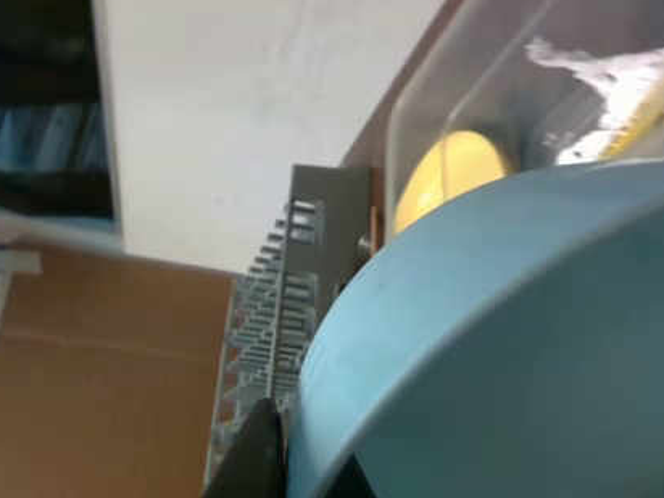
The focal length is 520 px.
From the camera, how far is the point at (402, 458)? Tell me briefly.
I'd say 5.1in.

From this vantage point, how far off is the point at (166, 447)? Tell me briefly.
Roughly 42.8in from the viewpoint.

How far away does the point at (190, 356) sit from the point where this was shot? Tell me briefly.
Roughly 45.8in from the viewpoint.

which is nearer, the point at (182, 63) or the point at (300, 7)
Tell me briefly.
The point at (300, 7), by the look of it.

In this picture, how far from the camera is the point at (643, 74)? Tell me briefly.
Estimated at 9.9in.

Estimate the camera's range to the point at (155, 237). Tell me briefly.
44.1in from the camera.

